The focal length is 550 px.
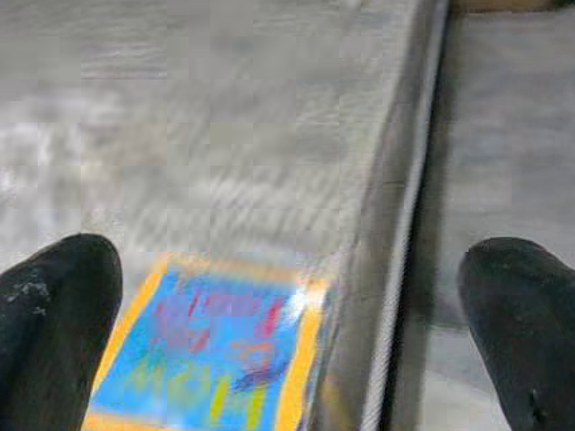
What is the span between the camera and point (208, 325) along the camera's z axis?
0.419 meters

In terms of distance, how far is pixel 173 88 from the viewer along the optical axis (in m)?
0.691

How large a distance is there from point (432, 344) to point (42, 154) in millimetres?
620

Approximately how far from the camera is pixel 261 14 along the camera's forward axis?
2.652ft

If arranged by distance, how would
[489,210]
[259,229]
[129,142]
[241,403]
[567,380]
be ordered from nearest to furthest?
[567,380]
[241,403]
[259,229]
[129,142]
[489,210]

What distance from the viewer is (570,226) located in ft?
3.124

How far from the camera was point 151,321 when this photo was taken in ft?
1.393

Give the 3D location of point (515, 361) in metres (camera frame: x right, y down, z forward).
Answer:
(0.035, 0.023, 0.085)

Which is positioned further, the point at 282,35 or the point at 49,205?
the point at 282,35

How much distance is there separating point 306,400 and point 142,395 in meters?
0.114

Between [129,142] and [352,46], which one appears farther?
[352,46]

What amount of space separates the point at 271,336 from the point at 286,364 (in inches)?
1.08

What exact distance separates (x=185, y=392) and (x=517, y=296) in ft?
1.067

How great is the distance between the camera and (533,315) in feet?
0.262

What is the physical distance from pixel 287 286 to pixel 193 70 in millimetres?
385

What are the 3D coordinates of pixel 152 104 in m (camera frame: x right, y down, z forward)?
(-0.166, -0.136, 0.668)

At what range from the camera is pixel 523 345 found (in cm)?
8.3

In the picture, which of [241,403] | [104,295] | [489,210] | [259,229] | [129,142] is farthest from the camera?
[489,210]

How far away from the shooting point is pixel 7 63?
2.545ft

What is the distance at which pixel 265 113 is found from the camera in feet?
2.086

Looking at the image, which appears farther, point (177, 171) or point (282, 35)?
point (282, 35)

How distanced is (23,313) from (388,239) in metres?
0.486

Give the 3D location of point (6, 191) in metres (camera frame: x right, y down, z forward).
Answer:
(-0.305, -0.025, 0.574)
